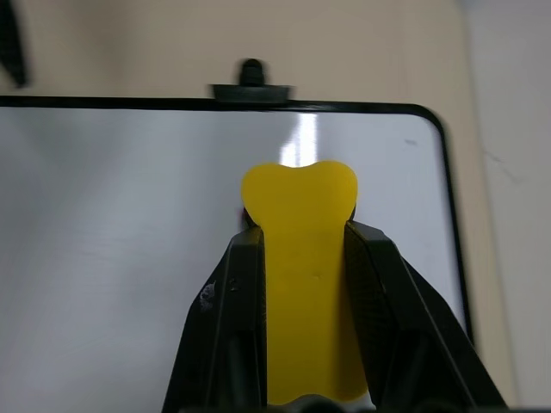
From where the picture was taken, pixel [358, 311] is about 8 cm away.
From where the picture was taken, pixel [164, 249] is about 11 cm away.
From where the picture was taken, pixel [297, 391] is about 8 cm away.
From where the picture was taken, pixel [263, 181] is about 11 cm away.
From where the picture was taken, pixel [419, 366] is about 6 cm away.
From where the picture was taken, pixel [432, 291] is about 7 cm away.
